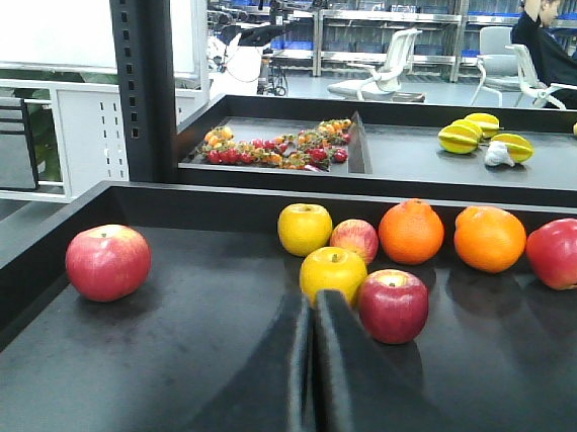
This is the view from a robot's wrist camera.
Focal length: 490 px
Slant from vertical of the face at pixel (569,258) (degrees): 25
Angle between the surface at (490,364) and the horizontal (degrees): 0
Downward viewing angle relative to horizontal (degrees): 25
